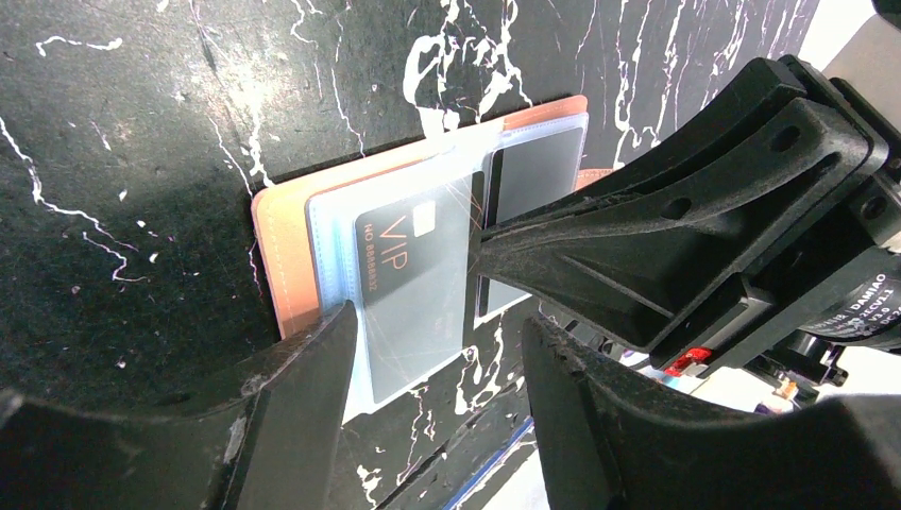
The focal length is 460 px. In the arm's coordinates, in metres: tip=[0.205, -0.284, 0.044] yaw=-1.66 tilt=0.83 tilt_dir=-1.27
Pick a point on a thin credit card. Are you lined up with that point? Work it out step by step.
Thin credit card: pixel (421, 233)
Spot straight below the gripper: (394, 287)
Error right in the image ≈ 0.014 m
Error up in the image ≈ 0.016 m
Image right, in the arm's axes = (cos(yaw), sin(yaw)) = (cos(-1.66), sin(-1.66)) = (-0.089, -0.996)
Image up, in the arm's axes = (-sin(yaw), cos(yaw)) = (0.996, -0.089)
Move = error right · image right + error up · image up = 0.014 · (-0.089, -0.996) + 0.016 · (0.996, -0.089) = (0.015, -0.015) m
Goal = tip + move = (0.205, -0.284) + (0.015, -0.015) = (0.220, -0.299) m
Length of the move = √(0.015² + (-0.015)²) = 0.021 m
Lined up (within 0.02 m)? 0.021 ≥ 0.02, so no
